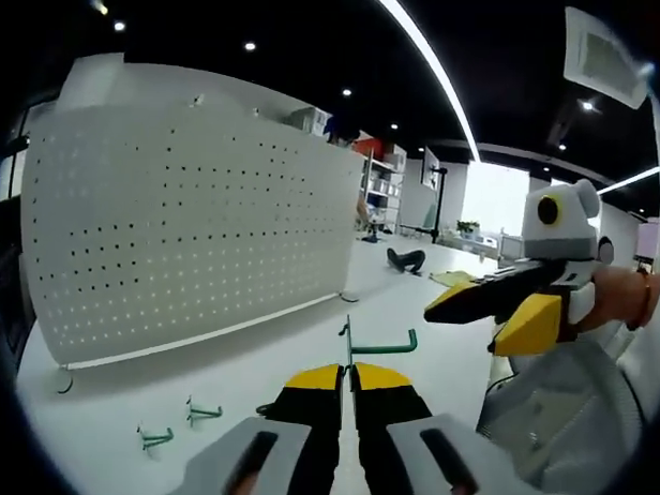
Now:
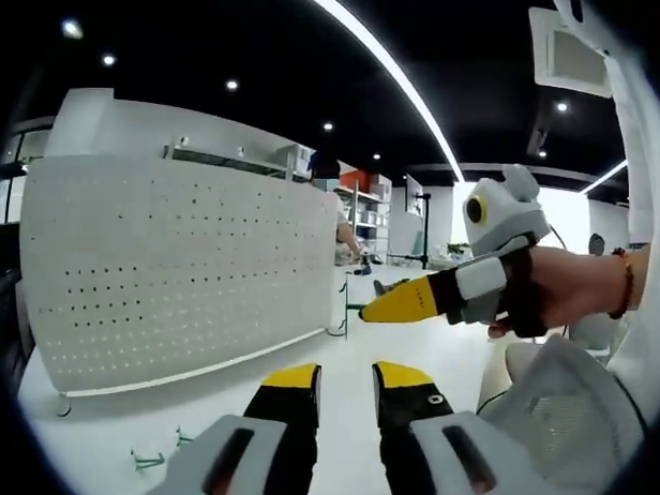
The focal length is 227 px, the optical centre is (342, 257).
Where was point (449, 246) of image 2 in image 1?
[459, 224]
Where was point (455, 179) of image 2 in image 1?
[471, 158]
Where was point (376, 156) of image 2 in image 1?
[394, 126]
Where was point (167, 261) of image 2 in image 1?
[181, 217]
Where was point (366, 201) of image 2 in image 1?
[380, 170]
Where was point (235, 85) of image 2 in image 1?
[253, 46]
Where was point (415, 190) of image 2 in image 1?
[431, 163]
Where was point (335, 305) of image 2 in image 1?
[349, 271]
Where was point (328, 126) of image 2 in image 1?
[347, 92]
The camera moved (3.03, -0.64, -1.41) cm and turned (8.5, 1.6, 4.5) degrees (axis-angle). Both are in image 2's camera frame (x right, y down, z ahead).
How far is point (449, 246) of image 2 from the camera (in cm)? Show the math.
In image 1: (459, 224)
Lens distortion: too large to triangulate
Depth ≈ 377.2 cm
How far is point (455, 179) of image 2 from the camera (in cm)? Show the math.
In image 1: (471, 158)
Lens distortion: too large to triangulate
Depth ≈ 493.5 cm
